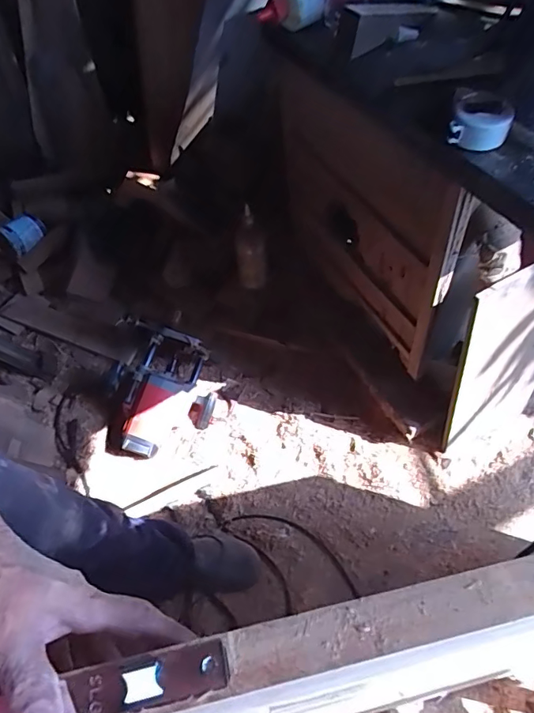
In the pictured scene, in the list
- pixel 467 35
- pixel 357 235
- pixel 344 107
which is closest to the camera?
pixel 467 35

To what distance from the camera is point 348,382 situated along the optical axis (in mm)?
1276

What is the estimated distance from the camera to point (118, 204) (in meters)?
1.74

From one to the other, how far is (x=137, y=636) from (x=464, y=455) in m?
1.06

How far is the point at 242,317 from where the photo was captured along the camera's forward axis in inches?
54.89

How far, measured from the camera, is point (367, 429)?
123.8 centimetres

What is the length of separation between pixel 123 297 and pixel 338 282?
2.296 feet

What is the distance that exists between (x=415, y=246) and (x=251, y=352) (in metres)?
0.66

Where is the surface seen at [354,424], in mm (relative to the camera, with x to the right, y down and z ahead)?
(225, 176, 1247)

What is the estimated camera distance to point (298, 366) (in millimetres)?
1359

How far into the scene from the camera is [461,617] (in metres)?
0.27

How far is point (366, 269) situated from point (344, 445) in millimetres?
439

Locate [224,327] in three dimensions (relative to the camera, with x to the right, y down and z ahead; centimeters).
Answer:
(-12.4, -8.5, 142.3)

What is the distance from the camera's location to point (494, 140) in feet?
1.61

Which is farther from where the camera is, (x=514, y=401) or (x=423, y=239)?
(x=514, y=401)

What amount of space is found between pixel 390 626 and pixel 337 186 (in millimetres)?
961

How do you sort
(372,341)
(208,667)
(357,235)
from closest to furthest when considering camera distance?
(208,667) → (357,235) → (372,341)

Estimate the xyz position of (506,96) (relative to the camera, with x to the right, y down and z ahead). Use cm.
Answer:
(24.6, -26.7, 49.7)

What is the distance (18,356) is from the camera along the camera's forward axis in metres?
1.36

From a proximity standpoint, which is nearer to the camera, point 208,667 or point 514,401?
point 208,667

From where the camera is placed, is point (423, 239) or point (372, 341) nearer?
point (423, 239)

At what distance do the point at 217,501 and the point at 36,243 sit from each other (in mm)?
1120

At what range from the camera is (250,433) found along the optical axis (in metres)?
1.25
